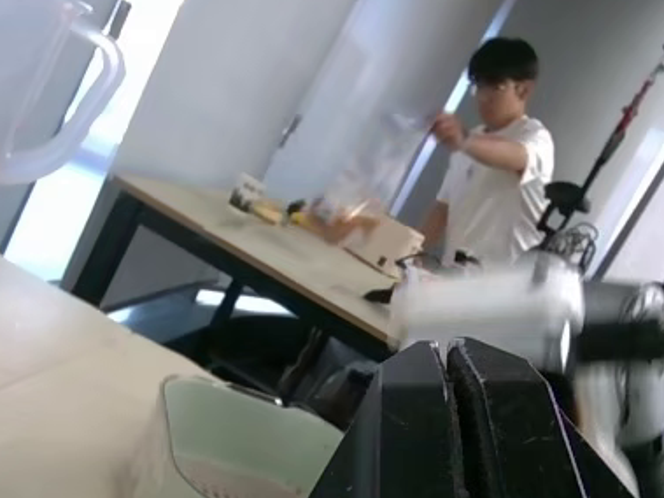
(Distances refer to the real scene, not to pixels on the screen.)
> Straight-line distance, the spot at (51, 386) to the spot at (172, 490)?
I'd say 0.218 m.
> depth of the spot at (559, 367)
0.150 m, roughly.
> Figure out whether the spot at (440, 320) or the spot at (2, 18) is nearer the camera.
The spot at (440, 320) is nearer the lens.
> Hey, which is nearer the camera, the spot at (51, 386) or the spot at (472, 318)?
The spot at (472, 318) is the nearer one.
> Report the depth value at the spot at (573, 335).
Around 0.150 m.
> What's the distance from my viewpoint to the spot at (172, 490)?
About 0.343 m.
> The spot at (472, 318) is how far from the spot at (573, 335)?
About 0.024 m, straight-line.
